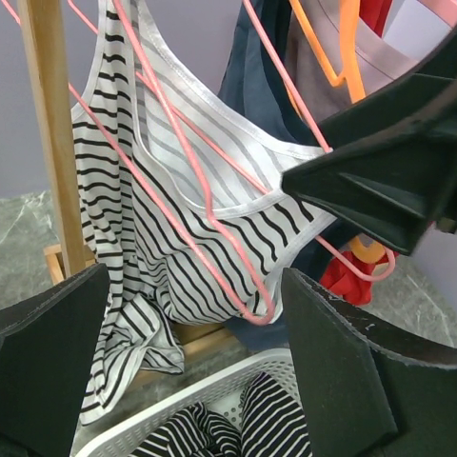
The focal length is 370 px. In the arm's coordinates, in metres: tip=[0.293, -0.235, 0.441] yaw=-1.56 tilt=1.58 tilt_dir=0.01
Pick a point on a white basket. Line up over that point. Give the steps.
White basket: pixel (220, 390)
Where the gripper would land: (132, 447)
Gap right in the image ~ 0.105 m
Gap up in the image ~ 0.073 m
Image right, in the arm's axes = (cos(yaw), sin(yaw)) = (cos(-1.56), sin(-1.56)) = (0.011, -1.000)
Image up, in the arm's axes = (-sin(yaw), cos(yaw)) = (1.000, 0.011)
Move = gap right * image right + gap up * image up = 0.105 * (0.011, -1.000) + 0.073 * (1.000, 0.011) = (0.074, -0.104) m
New position = tip + move = (0.293, -0.235) + (0.074, -0.104) = (0.367, -0.339) m
Length of the move = sqrt(0.074**2 + (-0.104)**2) = 0.128 m
Already lined up (within 0.02 m)? 0.128 >= 0.02, so no
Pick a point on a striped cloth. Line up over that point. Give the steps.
Striped cloth: pixel (160, 286)
Where the gripper would land: (132, 447)
Gap right in the image ~ 0.007 m
Gap up in the image ~ 0.183 m
Image right, in the arm's axes = (cos(yaw), sin(yaw)) = (cos(-1.56), sin(-1.56)) = (0.011, -1.000)
Image up, in the arm's axes = (-sin(yaw), cos(yaw)) = (1.000, 0.011)
Move = gap right * image right + gap up * image up = 0.007 * (0.011, -1.000) + 0.183 * (1.000, 0.011) = (0.183, -0.005) m
New position = tip + move = (0.293, -0.235) + (0.183, -0.005) = (0.476, -0.240) m
Length of the move = sqrt(0.183**2 + (-0.005)**2) = 0.183 m
Already lined up (within 0.02 m)? 0.183 >= 0.02, so no
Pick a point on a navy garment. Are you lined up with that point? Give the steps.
Navy garment: pixel (251, 85)
Where the gripper would land: (132, 447)
Gap right in the image ~ 0.059 m
Gap up in the image ~ 0.273 m
Image right, in the arm's axes = (cos(yaw), sin(yaw)) = (cos(-1.56), sin(-1.56)) = (0.011, -1.000)
Image up, in the arm's axes = (-sin(yaw), cos(yaw)) = (1.000, 0.011)
Move = gap right * image right + gap up * image up = 0.059 * (0.011, -1.000) + 0.273 * (1.000, 0.011) = (0.274, -0.056) m
New position = tip + move = (0.293, -0.235) + (0.274, -0.056) = (0.567, -0.291) m
Length of the move = sqrt(0.274**2 + (-0.056)**2) = 0.280 m
Lined up (within 0.02 m)? 0.280 >= 0.02, so no
